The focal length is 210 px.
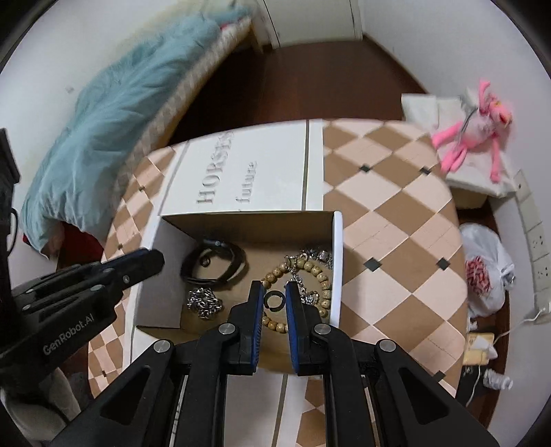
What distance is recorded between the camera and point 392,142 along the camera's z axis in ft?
0.79

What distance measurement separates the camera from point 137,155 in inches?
17.61

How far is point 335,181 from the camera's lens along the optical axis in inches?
9.47

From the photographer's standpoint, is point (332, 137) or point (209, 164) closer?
point (332, 137)

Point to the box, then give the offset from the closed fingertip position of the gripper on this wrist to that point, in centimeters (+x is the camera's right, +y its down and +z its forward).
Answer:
(339,248), offset (4.3, -2.7, 1.0)

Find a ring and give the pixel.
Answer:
(274, 302)

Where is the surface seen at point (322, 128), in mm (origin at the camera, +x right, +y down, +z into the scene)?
(71, -156, 280)

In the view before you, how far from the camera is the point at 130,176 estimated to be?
0.44 metres

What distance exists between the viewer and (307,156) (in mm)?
265

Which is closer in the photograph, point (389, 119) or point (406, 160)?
point (406, 160)

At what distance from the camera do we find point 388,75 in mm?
955

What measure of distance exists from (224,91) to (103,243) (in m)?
1.40

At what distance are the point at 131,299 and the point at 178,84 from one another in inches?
27.56

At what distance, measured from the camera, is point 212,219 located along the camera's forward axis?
0.19 metres

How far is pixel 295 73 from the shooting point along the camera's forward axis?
3.792ft

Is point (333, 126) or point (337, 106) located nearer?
point (333, 126)

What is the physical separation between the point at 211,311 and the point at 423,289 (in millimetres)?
223

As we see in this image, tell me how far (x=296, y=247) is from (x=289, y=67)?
63.49 inches

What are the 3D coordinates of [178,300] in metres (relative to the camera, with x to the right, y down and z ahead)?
(-0.111, 0.077, 0.221)
